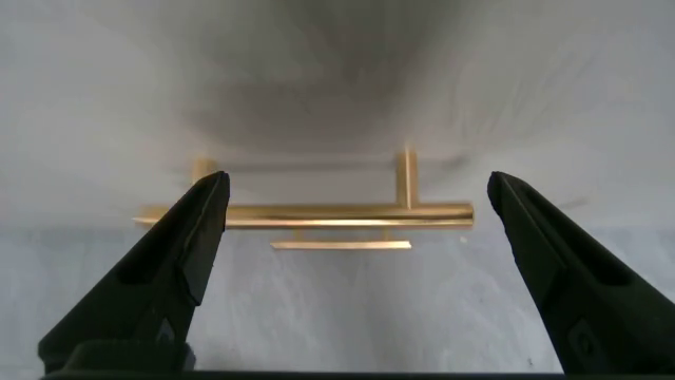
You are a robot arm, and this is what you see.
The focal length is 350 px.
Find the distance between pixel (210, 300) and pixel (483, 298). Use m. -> ~0.429 m
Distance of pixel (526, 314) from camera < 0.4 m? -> No
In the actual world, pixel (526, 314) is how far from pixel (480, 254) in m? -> ~0.109 m
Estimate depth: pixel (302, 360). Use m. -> ~0.525 m
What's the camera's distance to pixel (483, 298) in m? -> ~0.533 m
